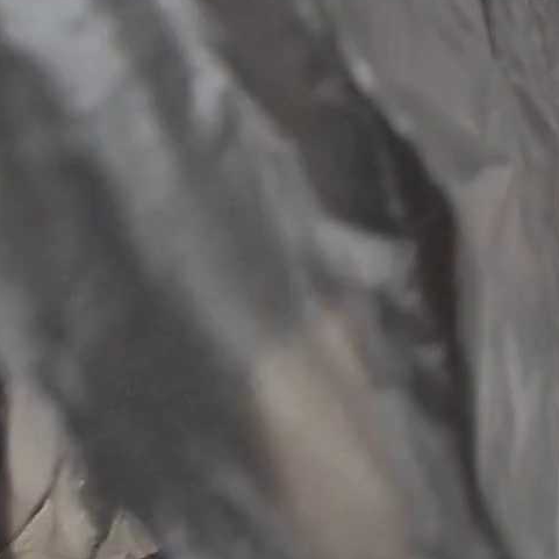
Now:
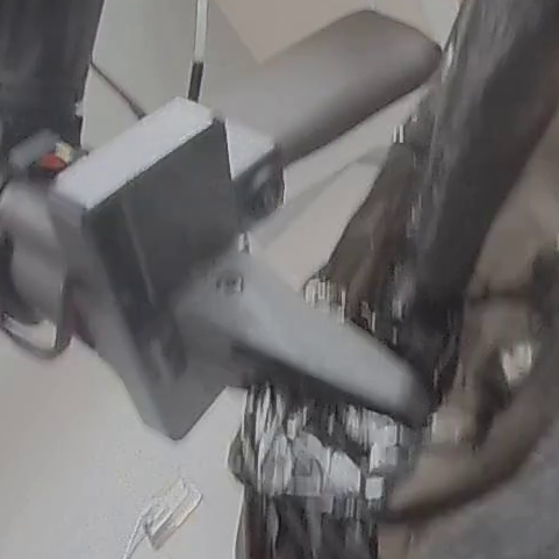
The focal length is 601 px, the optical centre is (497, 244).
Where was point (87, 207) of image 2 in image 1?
moved
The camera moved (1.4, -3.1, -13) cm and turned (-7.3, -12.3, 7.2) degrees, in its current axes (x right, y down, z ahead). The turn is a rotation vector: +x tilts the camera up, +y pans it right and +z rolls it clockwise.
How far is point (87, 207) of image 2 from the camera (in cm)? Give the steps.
Same point in image 1: it moved, so can't triangulate
Depth by eye ≈ 11.7 cm
